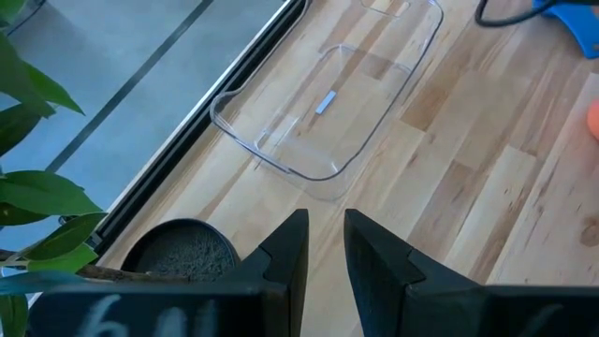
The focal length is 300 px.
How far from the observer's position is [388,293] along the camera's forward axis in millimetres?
66

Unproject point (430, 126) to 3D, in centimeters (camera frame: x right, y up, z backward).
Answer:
(16.8, 5.8, -39.4)

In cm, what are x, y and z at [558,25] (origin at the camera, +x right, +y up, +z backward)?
(35.8, 20.3, -41.8)

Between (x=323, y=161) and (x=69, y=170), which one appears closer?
(x=323, y=161)

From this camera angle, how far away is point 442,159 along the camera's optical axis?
0.38 meters

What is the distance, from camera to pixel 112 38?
194.6 centimetres

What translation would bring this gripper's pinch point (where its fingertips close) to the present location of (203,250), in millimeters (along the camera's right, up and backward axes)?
(-106, -59, -187)

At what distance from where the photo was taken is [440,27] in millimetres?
453

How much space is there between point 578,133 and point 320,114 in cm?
31.5

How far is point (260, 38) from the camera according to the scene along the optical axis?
0.49 meters

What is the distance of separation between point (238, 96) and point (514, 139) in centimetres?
38.1

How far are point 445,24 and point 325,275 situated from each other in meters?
0.40

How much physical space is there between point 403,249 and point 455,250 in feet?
1.00

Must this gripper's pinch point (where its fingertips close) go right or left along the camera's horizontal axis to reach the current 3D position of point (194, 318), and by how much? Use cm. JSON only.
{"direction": "left", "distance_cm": 2.3}

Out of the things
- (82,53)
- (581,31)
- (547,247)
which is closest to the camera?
(547,247)

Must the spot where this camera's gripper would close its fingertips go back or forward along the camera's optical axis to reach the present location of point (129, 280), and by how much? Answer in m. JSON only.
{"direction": "forward", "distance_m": 0.109}

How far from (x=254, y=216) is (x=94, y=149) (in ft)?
5.37

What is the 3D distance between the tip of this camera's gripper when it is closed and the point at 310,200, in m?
0.28

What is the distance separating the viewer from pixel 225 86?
465 mm

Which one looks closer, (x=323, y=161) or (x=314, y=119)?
(x=323, y=161)

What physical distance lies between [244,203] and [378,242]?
33.7 cm

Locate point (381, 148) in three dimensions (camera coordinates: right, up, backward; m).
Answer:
(0.104, 0.030, -0.395)

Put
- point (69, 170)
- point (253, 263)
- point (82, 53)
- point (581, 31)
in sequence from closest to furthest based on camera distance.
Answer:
1. point (253, 263)
2. point (581, 31)
3. point (69, 170)
4. point (82, 53)

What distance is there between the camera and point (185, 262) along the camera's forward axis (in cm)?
29.7

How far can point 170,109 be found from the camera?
1.63 meters

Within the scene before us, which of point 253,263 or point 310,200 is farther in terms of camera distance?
point 310,200

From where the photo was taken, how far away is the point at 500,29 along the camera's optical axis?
432mm
